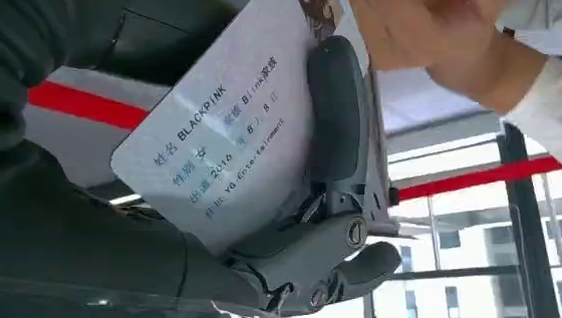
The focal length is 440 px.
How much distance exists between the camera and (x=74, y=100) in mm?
842

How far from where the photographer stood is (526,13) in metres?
0.846

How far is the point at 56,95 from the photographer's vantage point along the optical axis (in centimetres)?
81.9

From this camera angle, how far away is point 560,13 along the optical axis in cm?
81.5

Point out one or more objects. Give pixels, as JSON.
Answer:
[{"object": "card", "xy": [233, 135]}]
